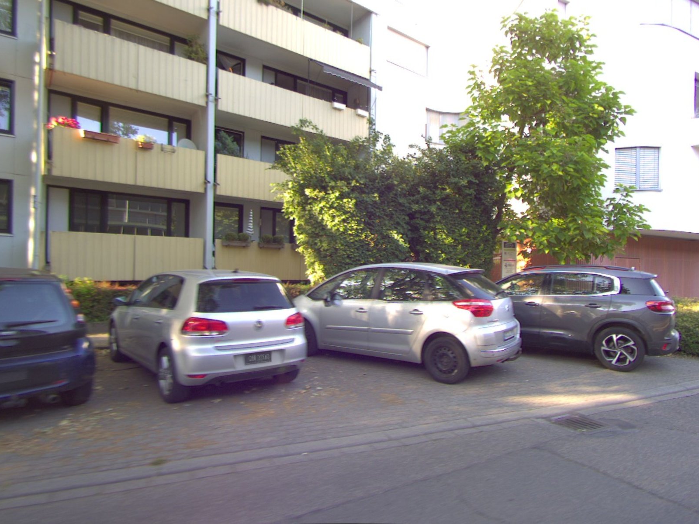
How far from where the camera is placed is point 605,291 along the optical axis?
283 inches

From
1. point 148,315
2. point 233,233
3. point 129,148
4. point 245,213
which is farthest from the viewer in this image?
point 245,213

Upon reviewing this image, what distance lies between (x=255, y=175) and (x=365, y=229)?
5589 mm

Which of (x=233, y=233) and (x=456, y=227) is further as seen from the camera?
(x=233, y=233)

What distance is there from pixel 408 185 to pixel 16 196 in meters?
11.5

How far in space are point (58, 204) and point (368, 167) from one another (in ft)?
31.5

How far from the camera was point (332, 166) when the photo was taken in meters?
11.4

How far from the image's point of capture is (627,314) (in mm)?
7023

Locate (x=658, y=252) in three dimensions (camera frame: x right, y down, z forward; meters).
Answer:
(13.28, -0.41, 18.43)

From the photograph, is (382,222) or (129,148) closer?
(382,222)

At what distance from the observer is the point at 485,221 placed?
13420 millimetres

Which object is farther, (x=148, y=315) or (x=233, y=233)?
(x=233, y=233)

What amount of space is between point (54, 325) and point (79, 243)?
353 inches

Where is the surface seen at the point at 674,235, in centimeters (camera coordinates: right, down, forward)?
(1441, -113, 1902)

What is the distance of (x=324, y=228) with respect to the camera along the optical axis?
37.5ft

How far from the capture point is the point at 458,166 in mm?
12534

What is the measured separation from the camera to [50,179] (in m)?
13.2

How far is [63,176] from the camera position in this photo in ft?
43.5

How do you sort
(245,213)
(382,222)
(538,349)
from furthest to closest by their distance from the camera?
1. (245,213)
2. (382,222)
3. (538,349)

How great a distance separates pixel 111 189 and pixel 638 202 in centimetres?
1798

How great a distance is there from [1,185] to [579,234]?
57.9 feet

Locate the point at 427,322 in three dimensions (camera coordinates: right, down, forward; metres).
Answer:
(1.12, 0.84, 6.19)

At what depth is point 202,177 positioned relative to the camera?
1417 cm
